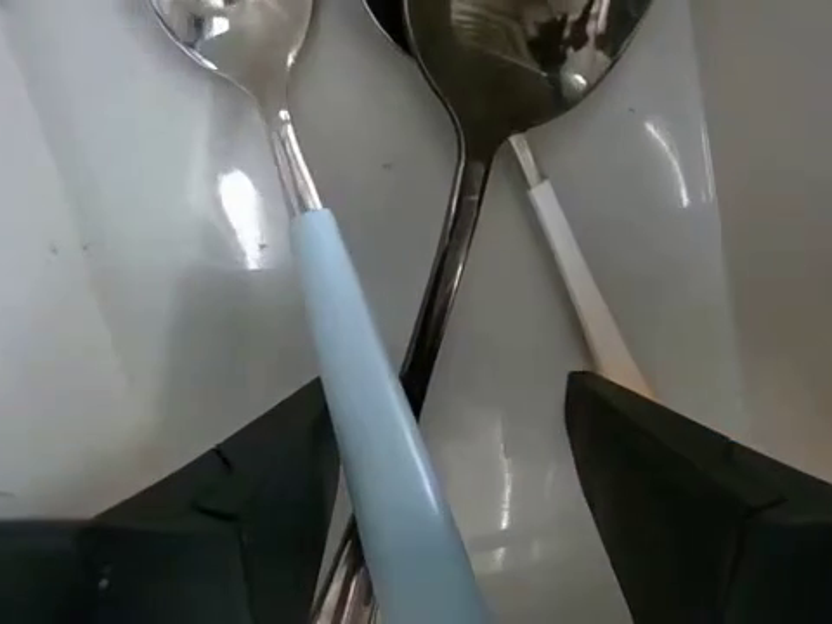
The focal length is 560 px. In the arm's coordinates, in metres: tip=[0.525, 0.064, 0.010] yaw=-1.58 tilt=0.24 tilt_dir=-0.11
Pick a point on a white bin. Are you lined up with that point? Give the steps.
White bin: at (18, 260)
Spot straight below the gripper: (464, 398)
Gap right in the picture ≈ -0.080 m
Gap up in the picture ≈ 0.027 m
Picture right, in the arm's axes = (cos(yaw), sin(yaw)) = (cos(-1.58), sin(-1.58)) = (-0.009, -1.000)
Picture up, in the arm's axes = (-sin(yaw), cos(yaw)) = (1.000, -0.009)
Move = gap right × picture right + gap up × picture up = -0.080 × (-0.009, -1.000) + 0.027 × (1.000, -0.009) = (0.028, 0.080) m
Goal = tip + move = (0.525, 0.064) + (0.028, 0.080) = (0.553, 0.144) m
Length of the move = √(0.028² + 0.080²) = 0.085 m
Lined up (within 0.02 m)? 0.085 ≥ 0.02, so no
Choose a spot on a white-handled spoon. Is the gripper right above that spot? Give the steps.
White-handled spoon: at (572, 260)
Spot straight below the gripper: (464, 398)
Gap right in the picture ≈ 0.020 m
Gap up in the picture ≈ 0.028 m
Picture right, in the arm's axes = (cos(yaw), sin(yaw)) = (cos(-1.58), sin(-1.58)) = (-0.009, -1.000)
Picture up, in the arm's axes = (-sin(yaw), cos(yaw)) = (1.000, -0.009)
Move = gap right × picture right + gap up × picture up = 0.020 × (-0.009, -1.000) + 0.028 × (1.000, -0.009) = (0.028, -0.020) m
Goal = tip + move = (0.525, 0.064) + (0.028, -0.020) = (0.553, 0.044) m
Length of the move = √(0.028² + (-0.020)²) = 0.034 m
Lined up (within 0.02 m)? 0.034 ≥ 0.02, so no
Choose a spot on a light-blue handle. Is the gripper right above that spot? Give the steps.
Light-blue handle: at (338, 330)
Spot straight below the gripper: (464, 398)
Gap right in the picture ≈ -0.022 m
Gap up in the picture ≈ 0.018 m
Picture right, in the arm's axes = (cos(yaw), sin(yaw)) = (cos(-1.58), sin(-1.58)) = (-0.009, -1.000)
Picture up, in the arm's axes = (-sin(yaw), cos(yaw)) = (1.000, -0.009)
Move = gap right × picture right + gap up × picture up = -0.022 × (-0.009, -1.000) + 0.018 × (1.000, -0.009) = (0.018, 0.022) m
Goal = tip + move = (0.525, 0.064) + (0.018, 0.022) = (0.543, 0.086) m
Length of the move = √(0.018² + 0.022²) = 0.028 m
Lined up (within 0.02 m)? 0.028 ≥ 0.02, so no
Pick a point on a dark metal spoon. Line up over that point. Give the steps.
Dark metal spoon: at (458, 226)
Spot straight below the gripper: (464, 398)
Gap right in the picture ≈ -0.002 m
Gap up in the picture ≈ 0.034 m
Picture right, in the arm's axes = (cos(yaw), sin(yaw)) = (cos(-1.58), sin(-1.58)) = (-0.009, -1.000)
Picture up, in the arm's axes = (-sin(yaw), cos(yaw)) = (1.000, -0.009)
Move = gap right × picture right + gap up × picture up = -0.002 × (-0.009, -1.000) + 0.034 × (1.000, -0.009) = (0.034, 0.002) m
Goal = tip + move = (0.525, 0.064) + (0.034, 0.002) = (0.559, 0.066) m
Length of the move = √(0.034² + 0.002²) = 0.034 m
Lined up before moving (within 0.02 m)? 0.034 ≥ 0.02, so no
